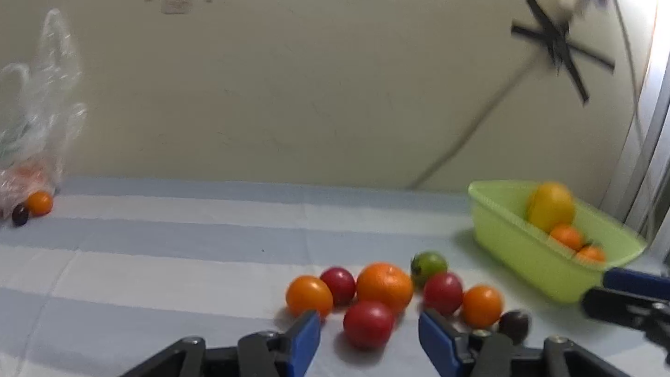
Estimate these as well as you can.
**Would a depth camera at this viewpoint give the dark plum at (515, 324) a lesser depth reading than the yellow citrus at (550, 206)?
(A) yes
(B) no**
A

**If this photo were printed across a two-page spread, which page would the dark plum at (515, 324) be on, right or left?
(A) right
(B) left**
A

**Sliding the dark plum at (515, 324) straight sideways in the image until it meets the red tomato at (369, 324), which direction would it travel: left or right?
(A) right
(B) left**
B

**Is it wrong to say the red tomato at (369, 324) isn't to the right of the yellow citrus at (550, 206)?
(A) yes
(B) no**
B

